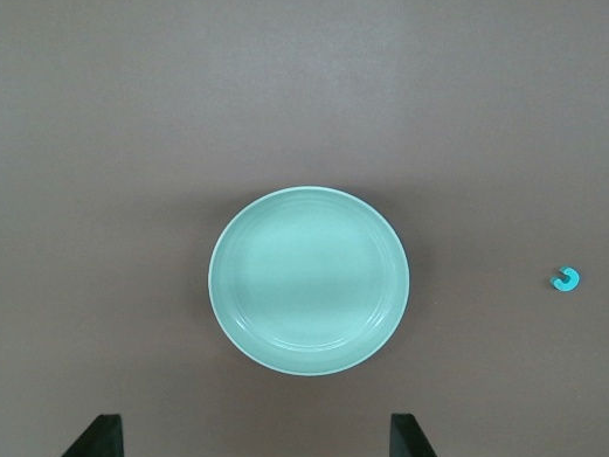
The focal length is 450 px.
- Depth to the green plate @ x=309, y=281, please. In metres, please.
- roughly 0.465 m
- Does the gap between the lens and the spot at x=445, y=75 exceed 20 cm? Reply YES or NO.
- YES
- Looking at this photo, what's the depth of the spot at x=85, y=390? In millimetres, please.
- roughly 499 mm
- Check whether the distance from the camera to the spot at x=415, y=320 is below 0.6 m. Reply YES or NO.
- YES
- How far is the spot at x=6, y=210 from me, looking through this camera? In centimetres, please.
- roughly 45.4 cm
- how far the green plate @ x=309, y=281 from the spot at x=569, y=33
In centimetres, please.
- roughly 32.8 cm
